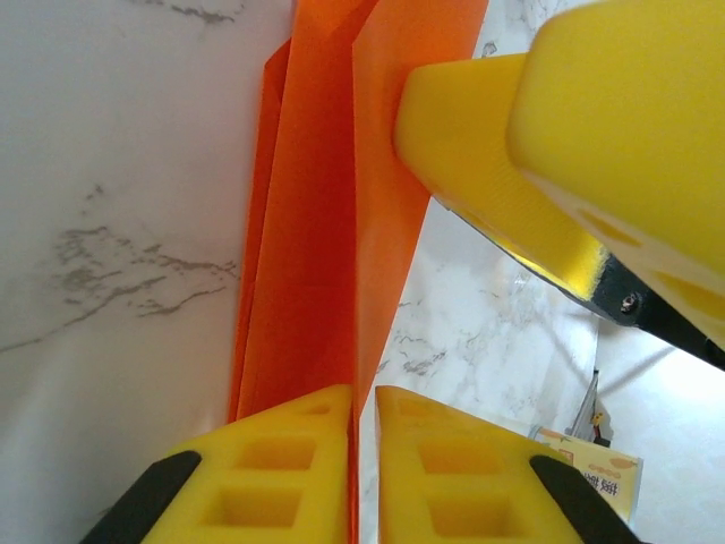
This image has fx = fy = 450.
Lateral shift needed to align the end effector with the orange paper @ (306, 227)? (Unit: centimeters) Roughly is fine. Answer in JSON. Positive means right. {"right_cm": -1}
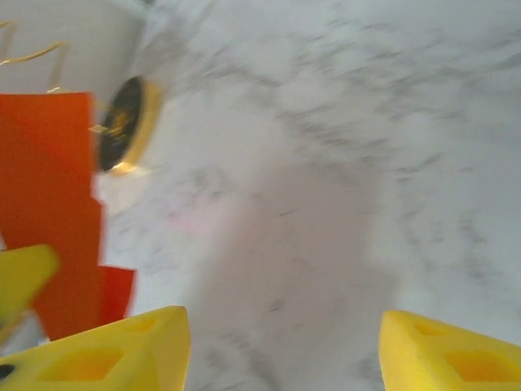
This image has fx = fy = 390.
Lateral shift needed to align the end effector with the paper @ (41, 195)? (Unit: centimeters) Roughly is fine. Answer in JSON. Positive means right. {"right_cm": -13}
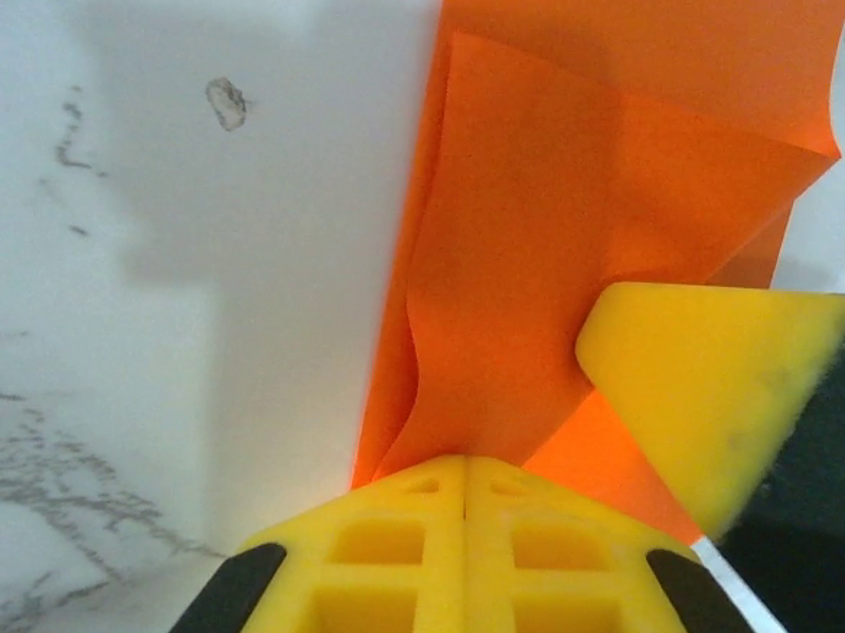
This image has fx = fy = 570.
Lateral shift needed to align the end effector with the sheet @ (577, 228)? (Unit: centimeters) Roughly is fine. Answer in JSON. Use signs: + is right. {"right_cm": 2}
